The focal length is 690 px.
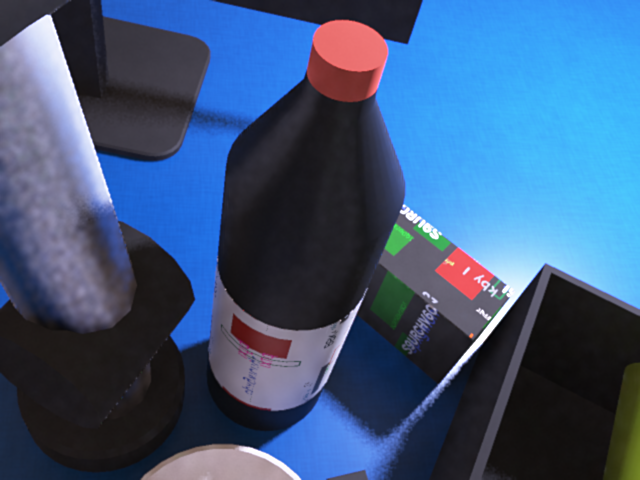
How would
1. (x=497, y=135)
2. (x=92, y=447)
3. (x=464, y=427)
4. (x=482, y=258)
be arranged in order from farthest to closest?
(x=497, y=135) > (x=482, y=258) > (x=464, y=427) > (x=92, y=447)

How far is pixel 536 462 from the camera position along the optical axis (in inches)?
20.26

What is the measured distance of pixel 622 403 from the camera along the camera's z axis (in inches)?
16.86

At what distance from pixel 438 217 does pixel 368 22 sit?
0.19m

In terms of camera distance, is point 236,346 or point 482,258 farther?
point 482,258

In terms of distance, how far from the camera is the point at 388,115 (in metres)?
0.71

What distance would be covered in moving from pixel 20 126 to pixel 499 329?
0.38m

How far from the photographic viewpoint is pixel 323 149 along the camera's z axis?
28.8 cm

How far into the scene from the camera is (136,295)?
14.83 inches

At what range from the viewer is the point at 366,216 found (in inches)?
12.17

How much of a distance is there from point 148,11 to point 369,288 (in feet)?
1.35

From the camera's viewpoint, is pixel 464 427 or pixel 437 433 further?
pixel 437 433

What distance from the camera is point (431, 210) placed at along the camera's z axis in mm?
643

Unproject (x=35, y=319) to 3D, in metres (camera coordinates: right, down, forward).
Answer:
(-0.142, 0.040, 0.346)

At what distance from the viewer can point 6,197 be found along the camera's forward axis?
0.28 m

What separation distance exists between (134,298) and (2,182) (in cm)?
12.0

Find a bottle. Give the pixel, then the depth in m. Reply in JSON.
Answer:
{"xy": [302, 232], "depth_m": 0.305}

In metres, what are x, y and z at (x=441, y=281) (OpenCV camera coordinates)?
(0.088, 0.030, 0.503)
